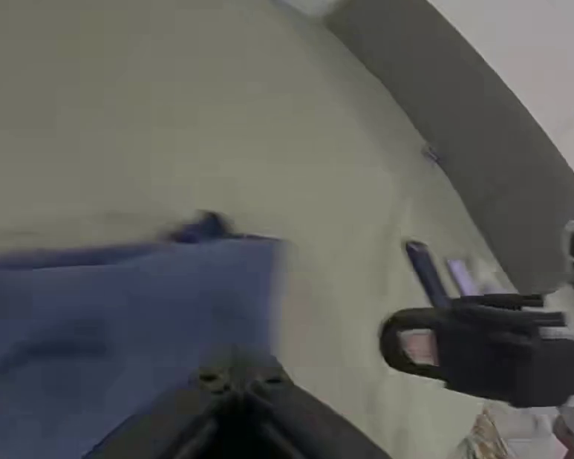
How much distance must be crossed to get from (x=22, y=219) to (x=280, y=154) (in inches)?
13.86

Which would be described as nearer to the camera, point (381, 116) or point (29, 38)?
point (29, 38)

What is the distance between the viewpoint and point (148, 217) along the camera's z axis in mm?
312

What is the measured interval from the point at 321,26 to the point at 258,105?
0.825 m

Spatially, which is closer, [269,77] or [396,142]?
[269,77]

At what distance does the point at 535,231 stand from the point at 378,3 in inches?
32.56

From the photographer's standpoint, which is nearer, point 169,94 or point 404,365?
point 404,365

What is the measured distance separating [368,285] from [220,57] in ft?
1.254

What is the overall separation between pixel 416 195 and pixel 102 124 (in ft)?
2.125

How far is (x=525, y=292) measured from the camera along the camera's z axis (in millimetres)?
908

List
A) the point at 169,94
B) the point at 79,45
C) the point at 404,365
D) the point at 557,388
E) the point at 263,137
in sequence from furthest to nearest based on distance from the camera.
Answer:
the point at 263,137 → the point at 169,94 → the point at 79,45 → the point at 404,365 → the point at 557,388

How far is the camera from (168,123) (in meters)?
0.398

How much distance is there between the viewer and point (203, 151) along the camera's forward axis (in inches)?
16.28

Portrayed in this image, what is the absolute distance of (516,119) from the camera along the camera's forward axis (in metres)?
0.940

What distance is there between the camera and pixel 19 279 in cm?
19.5

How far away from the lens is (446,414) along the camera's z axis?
497 mm

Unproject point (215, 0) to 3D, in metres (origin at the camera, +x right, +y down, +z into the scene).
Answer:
(-0.135, -0.448, 0.734)

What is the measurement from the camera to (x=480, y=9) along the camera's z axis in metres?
1.716

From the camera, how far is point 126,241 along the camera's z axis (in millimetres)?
285

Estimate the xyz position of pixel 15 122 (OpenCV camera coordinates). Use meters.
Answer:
(-0.199, -0.075, 0.259)

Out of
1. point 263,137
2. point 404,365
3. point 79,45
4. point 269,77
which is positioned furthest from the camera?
point 269,77

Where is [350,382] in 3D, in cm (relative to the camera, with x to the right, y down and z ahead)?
(6.2, 14.8, 38.9)

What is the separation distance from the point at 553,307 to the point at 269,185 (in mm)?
320
